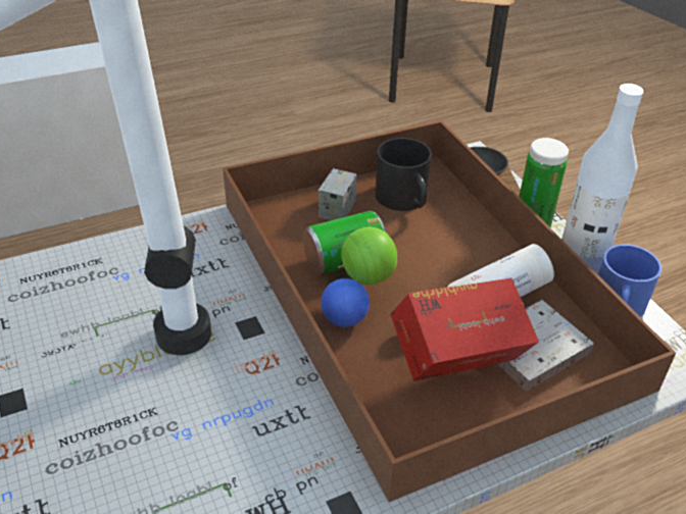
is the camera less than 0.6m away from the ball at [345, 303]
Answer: no
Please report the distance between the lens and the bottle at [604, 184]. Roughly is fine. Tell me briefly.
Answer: 1.1m or so.
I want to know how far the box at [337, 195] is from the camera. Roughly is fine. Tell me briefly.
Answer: About 1.2m.
